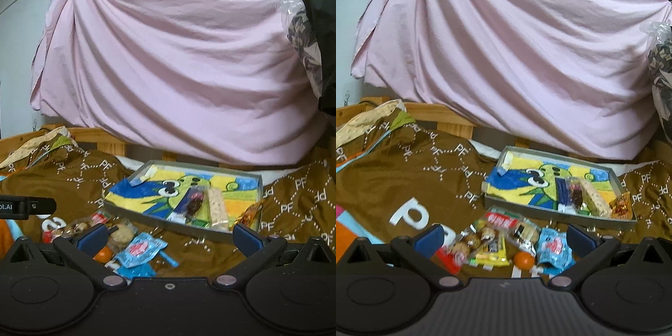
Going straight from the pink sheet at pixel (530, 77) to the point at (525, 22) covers 20.5cm.
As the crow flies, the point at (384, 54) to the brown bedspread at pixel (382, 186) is 46.9cm.
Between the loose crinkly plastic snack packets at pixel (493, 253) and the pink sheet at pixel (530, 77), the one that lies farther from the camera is the pink sheet.
